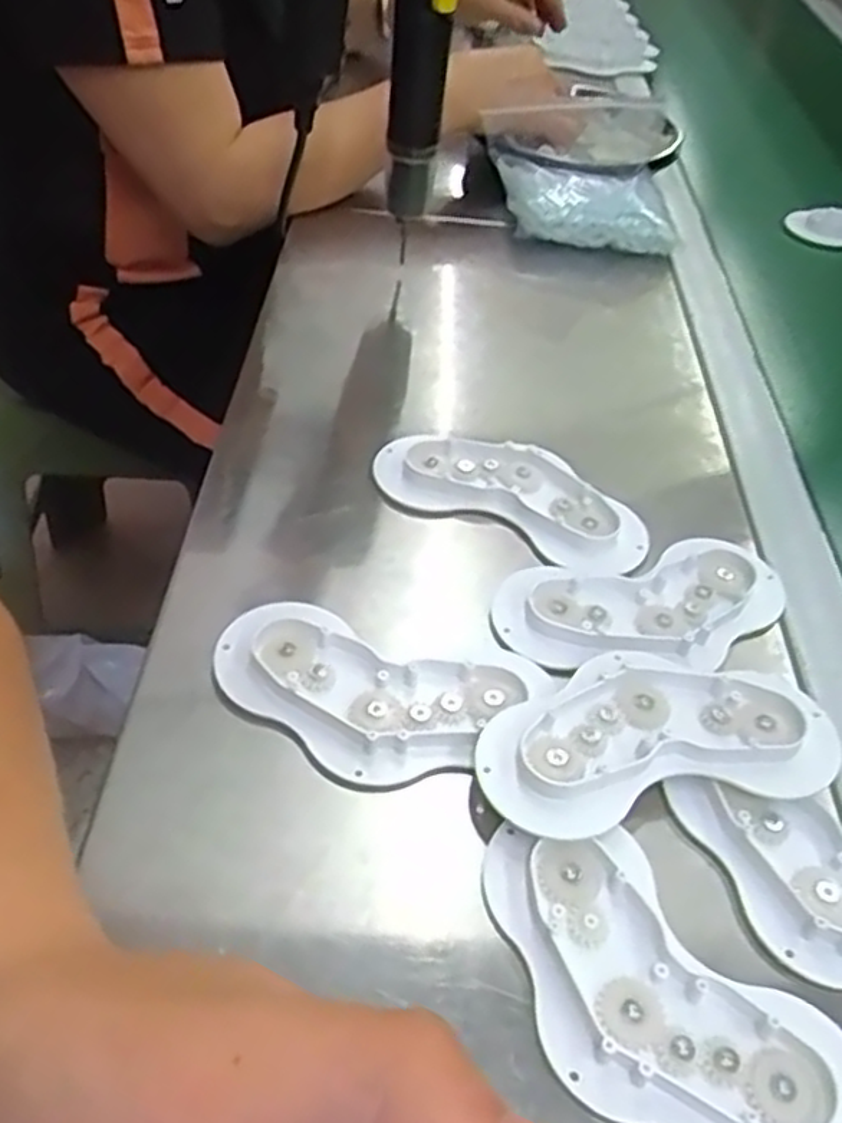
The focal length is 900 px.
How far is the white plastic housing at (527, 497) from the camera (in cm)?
49.1
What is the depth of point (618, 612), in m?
0.429
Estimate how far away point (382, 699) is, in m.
0.377
